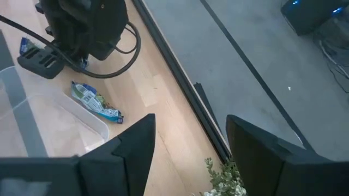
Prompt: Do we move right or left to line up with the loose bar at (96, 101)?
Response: left

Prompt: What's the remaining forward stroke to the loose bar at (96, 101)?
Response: 0.237m

